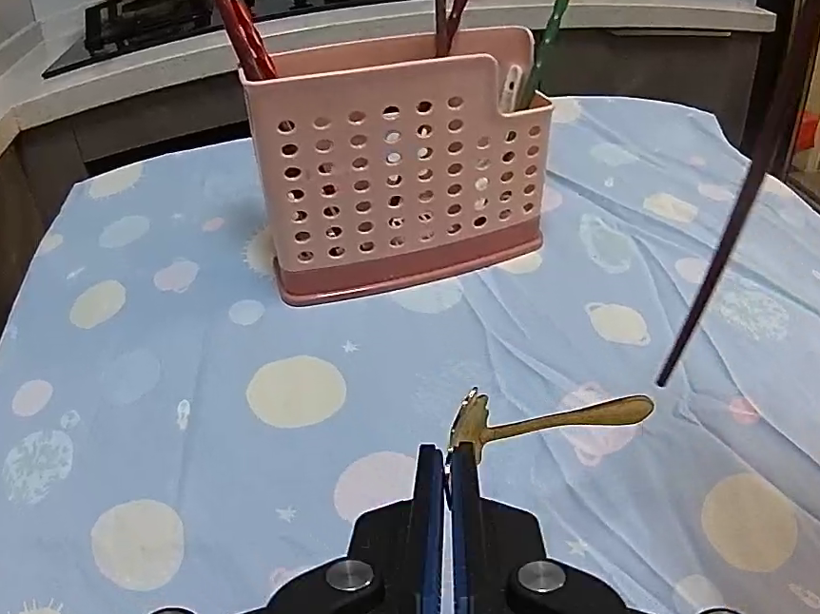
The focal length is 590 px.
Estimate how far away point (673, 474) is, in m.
0.26
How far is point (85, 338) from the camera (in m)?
0.34
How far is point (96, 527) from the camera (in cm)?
23.5
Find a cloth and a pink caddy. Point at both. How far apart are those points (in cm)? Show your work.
Cloth: pixel (142, 357), depth ≈ 32.2 cm
Pink caddy: pixel (399, 167), depth ≈ 32.6 cm
Offset in the image plane ≈ 19.3 cm
Depth offset = 32.6 − 32.2 = 0.4 cm
Straight-line distance = √(offset in the image plane² + depth offset²) = √(19.3² + 0.4²) = 19.3 cm
